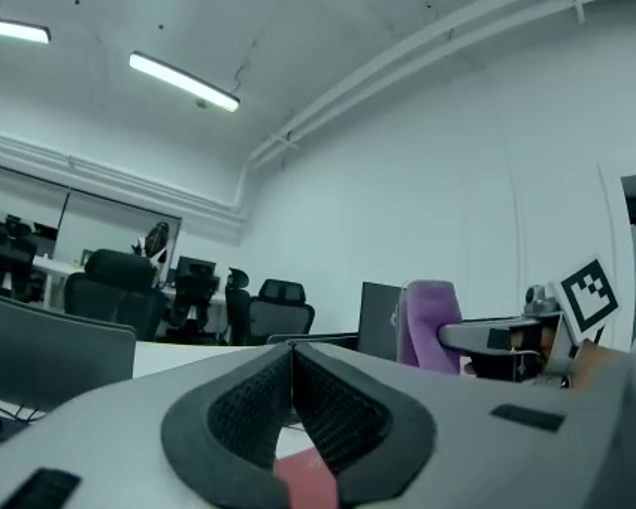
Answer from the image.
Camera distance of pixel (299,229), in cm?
around 253.9 centimeters
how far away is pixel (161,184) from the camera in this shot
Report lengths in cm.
around 235.0 centimeters
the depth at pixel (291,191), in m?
around 2.822 meters
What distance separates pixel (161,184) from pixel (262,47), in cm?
around 201.2 centimeters
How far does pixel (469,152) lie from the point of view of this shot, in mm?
around 1285 millimeters
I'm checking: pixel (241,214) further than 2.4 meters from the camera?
yep
